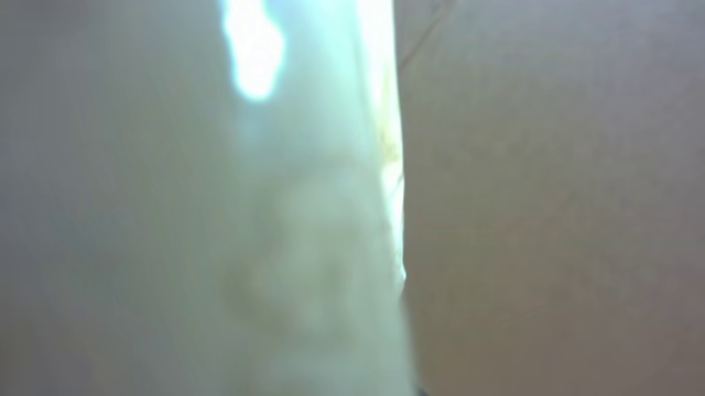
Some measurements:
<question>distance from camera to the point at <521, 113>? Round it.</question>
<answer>around 29 cm</answer>
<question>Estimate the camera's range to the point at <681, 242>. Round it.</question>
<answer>around 32 cm</answer>
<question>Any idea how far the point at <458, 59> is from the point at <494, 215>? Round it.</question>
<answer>around 13 cm</answer>
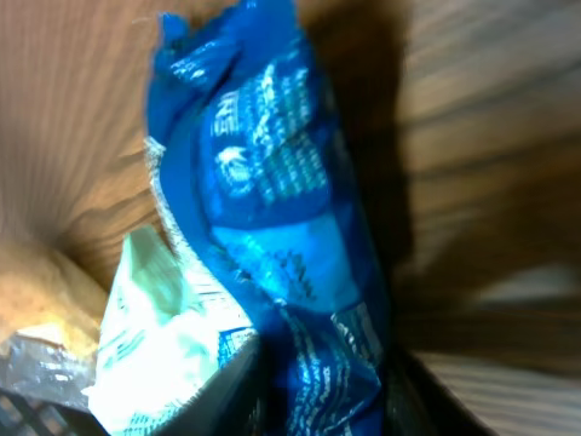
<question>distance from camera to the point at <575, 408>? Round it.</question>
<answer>around 8 cm</answer>
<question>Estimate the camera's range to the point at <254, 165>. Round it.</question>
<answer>around 7 cm</answer>
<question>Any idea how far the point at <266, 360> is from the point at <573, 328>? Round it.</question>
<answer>around 6 cm</answer>
